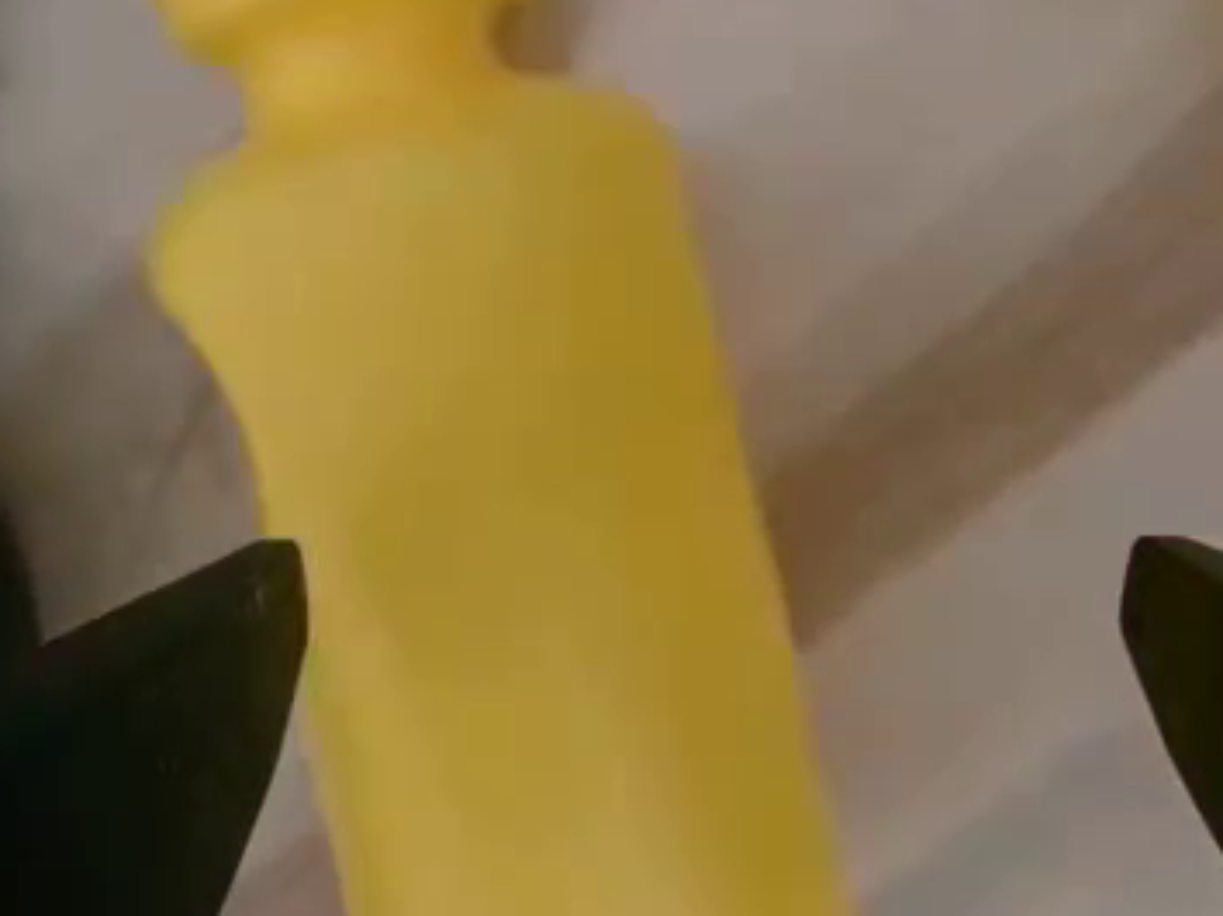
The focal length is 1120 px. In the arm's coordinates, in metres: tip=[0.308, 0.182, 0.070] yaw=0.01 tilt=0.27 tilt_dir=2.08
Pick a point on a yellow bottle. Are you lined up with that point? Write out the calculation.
Yellow bottle: at (430, 281)
Where the gripper would land: (749, 499)
Offset right in the image ≈ -0.036 m
Offset up in the image ≈ 0.029 m
Image right, in the arm's axes = (cos(yaw), sin(yaw)) = (cos(0.01), sin(0.01)) = (1.000, 0.010)
Image up, in the arm's axes = (-sin(yaw), cos(yaw)) = (-0.010, 1.000)
Move = offset right * image right + offset up * image up = -0.036 * (1.000, 0.010) + 0.029 * (-0.010, 1.000) = (-0.036, 0.029) m
Target = tip + move = (0.308, 0.182) + (-0.036, 0.029) = (0.272, 0.211) m
Distance to move = sqrt((-0.036)^2 + 0.029^2) = 0.046 m
Lined up (within 0.02 m)? 0.046 >= 0.02, so no
